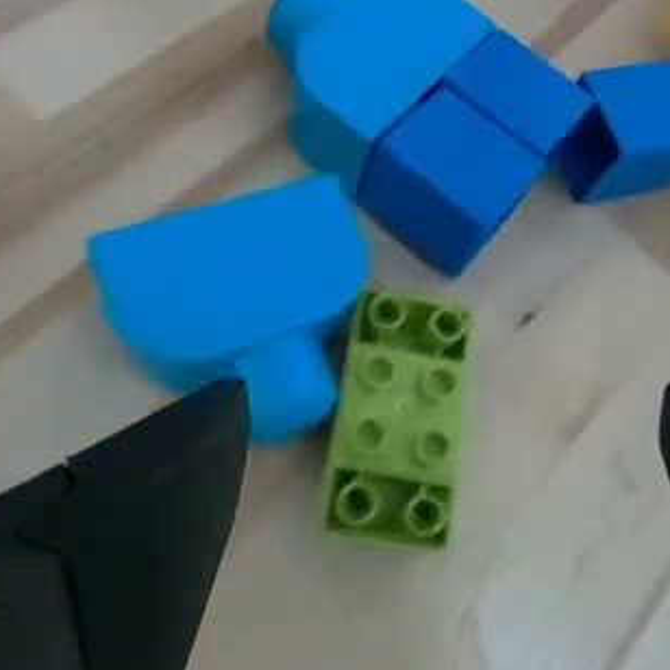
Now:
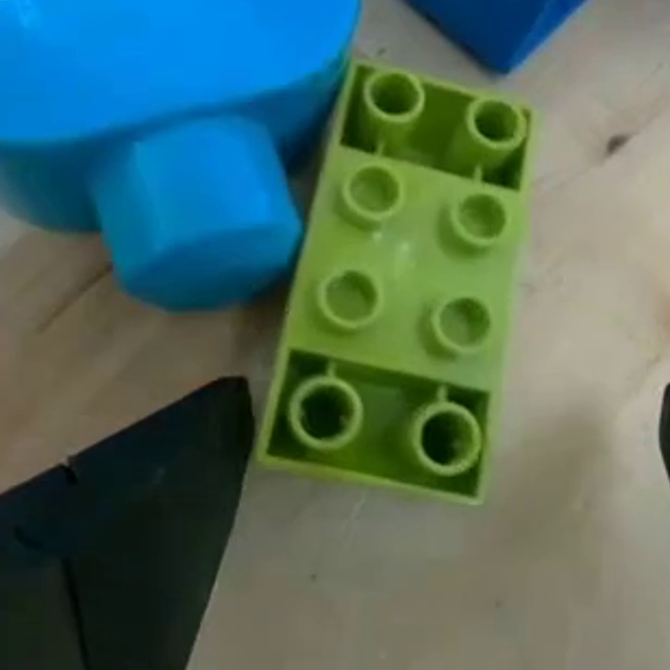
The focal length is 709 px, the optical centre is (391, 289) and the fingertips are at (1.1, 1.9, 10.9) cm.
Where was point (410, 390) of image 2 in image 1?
[404, 488]
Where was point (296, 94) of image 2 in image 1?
[332, 318]
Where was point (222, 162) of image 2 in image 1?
[293, 361]
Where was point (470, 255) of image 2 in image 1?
[436, 404]
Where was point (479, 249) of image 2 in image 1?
[440, 400]
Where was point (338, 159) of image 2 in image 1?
[356, 352]
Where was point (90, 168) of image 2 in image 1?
[219, 368]
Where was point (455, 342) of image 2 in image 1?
[430, 457]
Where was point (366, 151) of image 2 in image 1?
[372, 344]
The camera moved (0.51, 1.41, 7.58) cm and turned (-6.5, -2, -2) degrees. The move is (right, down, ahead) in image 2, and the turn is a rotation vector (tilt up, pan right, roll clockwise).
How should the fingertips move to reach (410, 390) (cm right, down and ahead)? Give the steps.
Match in image 1: (404, 488)
Lens distortion: small
Corrected for the turn = (404, 488) rotated by (6.5, 2, 2) degrees = (423, 404)
Disparity in y = 404 - 390 = 14 px
Pixels from centre = 404 - 289 = 115 px
Depth = (focal length · move down - pixels from centre · move ahead) / disparity = (709 · 1.41 - 115 · 7.58) / 14 = (999.69 - 871.7) / 14 = 127.99 / 14 = 9.1 cm
Right of the camera = (x - centre x) · depth / focal length = (410 - 391) · 9.1 / 709 = 0.2 cm
Down from the camera = (y - centre y) · depth / focal length = (390 - 289) · 9.1 / 709 = 1.3 cm
Offset = (right, down, depth) - fingertips = (0.2, 1.3, 9.1) - (1.1, 1.9, 10.9) = (-0.9, -0.6, -1.8) cm
Would the fingertips close on that exact spot? maybe
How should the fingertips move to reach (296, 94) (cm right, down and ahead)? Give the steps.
Match in image 1: (332, 318)
Lens distortion: small
Corrected for the turn = (332, 318) rotated by (6.5, 2, 2) degrees = (357, 236)
Disparity in y = 236 - 94 = 142 px
Pixels from centre = 236 - 289 = -53 px
Depth = (focal length · move down - pixels from centre · move ahead) / disparity = (709 · 1.41 - (-53) · 7.58) / 142 = (999.69 - (-401.74)) / 142 = 1401.43 / 142 = 9.9 cm
Right of the camera = (x - centre x) · depth / focal length = (296 - 391) · 9.9 / 709 = -1.3 cm
Down from the camera = (y - centre y) · depth / focal length = (94 - 289) · 9.9 / 709 = -2.7 cm
Offset = (right, down, depth) - fingertips = (-1.3, -2.7, 9.9) - (1.1, 1.9, 10.9) = (-2.4, -4.6, -1.0) cm
Would the fingertips close on that exact spot? no
